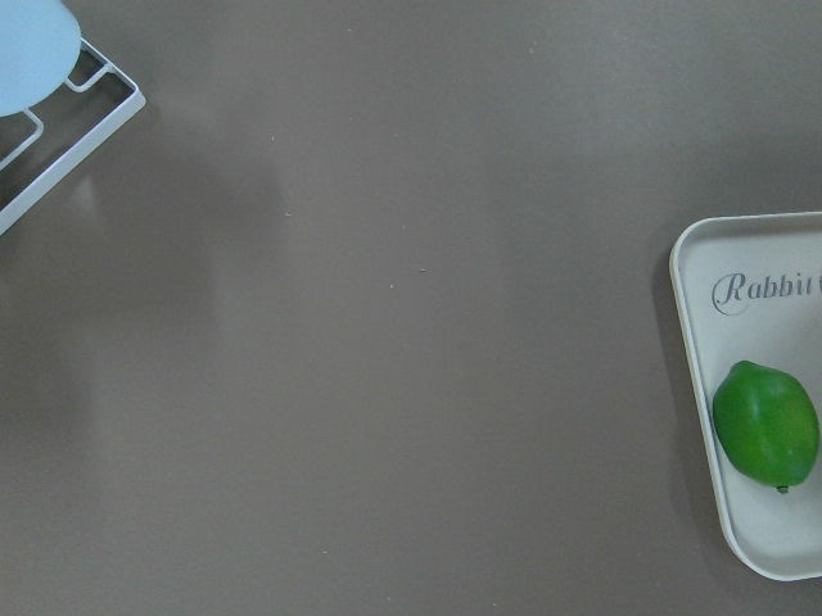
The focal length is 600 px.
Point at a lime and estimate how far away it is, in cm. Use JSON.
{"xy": [766, 426], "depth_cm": 32.1}
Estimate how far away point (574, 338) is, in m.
0.371
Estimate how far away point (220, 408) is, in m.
0.342
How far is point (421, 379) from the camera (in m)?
0.357
